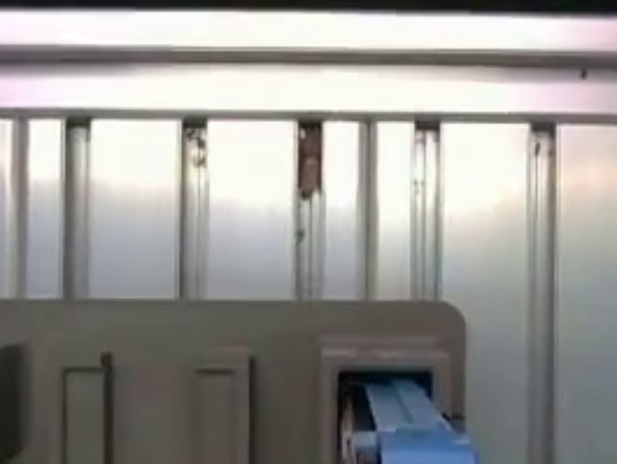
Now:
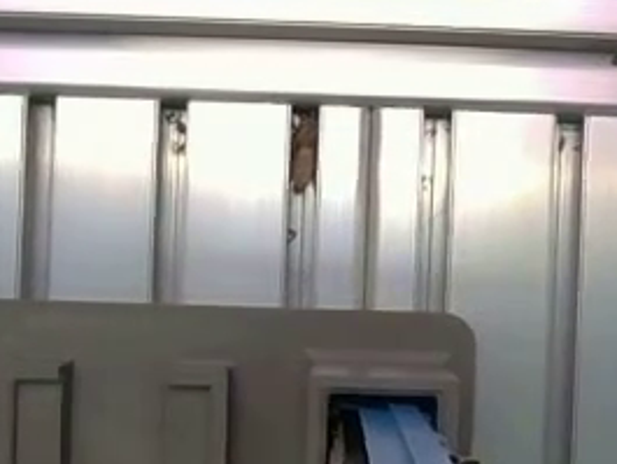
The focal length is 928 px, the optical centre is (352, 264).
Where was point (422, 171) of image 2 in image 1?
[414, 176]
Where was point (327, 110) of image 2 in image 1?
[329, 125]
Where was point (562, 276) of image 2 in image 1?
[540, 266]
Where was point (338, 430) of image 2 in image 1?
[347, 402]
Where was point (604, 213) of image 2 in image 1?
[576, 209]
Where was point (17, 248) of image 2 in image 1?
[59, 254]
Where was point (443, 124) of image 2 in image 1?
[432, 134]
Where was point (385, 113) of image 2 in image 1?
[381, 126]
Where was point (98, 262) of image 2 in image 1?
[131, 264]
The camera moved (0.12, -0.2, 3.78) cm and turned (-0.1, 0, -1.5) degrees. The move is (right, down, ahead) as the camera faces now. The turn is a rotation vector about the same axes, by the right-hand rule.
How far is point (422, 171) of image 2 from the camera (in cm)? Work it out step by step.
Match in image 1: (414, 176)
Lens distortion: small
Corrected for the turn = (414, 176) rotated by (0.1, 0, 1.5) degrees = (416, 176)
Shift in x = 416 - 422 = -6 px, too small to triangulate
Estimated depth ≈ 28.1 cm
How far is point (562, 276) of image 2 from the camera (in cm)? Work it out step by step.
Match in image 1: (540, 266)
Lens distortion: small
Corrected for the turn = (540, 266) rotated by (0.1, 0, 1.5) degrees = (540, 269)
Shift in x = 540 - 562 = -22 px
Pixels from centre = 540 - 352 = 188 px
Depth = (focal length × move right - pixels from centre × move ahead) / shift = (928 × 0.12 - 188 × 3.78) / (-22) = (111.36 - 710.64) / (-22) = -599.28 / (-22) = 27.2 cm
